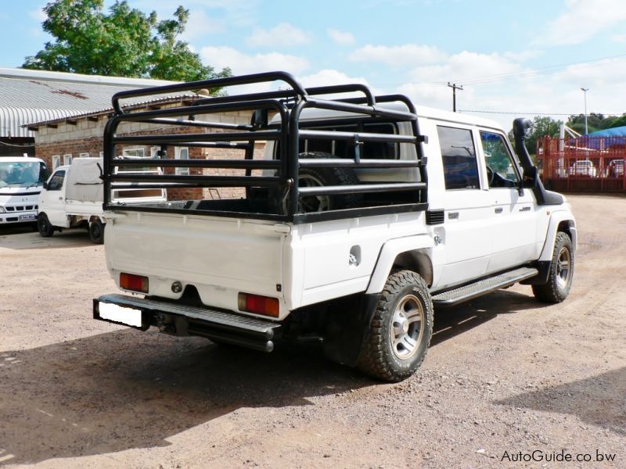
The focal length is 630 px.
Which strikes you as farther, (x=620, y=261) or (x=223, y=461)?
(x=620, y=261)

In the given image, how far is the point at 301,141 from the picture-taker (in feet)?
19.2

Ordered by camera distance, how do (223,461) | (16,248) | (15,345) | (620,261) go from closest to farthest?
(223,461)
(15,345)
(620,261)
(16,248)

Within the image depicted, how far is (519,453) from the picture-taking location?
3.59m

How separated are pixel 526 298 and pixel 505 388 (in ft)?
11.1

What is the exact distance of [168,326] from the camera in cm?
436

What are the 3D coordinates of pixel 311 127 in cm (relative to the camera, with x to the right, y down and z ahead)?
(-1, -95, 554)

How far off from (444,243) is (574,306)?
9.52 ft

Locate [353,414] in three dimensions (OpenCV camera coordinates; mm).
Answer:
(266, 1191, 4160)

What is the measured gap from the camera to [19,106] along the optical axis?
26328 mm

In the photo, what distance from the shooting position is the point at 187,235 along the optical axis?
4.33 m

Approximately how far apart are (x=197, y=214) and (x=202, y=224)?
0.25ft

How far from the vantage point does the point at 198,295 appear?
4496mm

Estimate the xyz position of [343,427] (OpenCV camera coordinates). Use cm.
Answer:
(19, 122, 396)

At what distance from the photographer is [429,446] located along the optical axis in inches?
145

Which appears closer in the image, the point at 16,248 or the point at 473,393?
the point at 473,393

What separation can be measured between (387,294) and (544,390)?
133 cm

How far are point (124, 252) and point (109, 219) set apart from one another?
0.31 meters

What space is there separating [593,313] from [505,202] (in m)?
1.79

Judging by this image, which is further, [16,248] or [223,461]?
[16,248]

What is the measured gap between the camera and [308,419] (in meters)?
4.10

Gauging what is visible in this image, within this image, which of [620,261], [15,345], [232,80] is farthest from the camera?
[620,261]

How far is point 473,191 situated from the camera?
5758mm
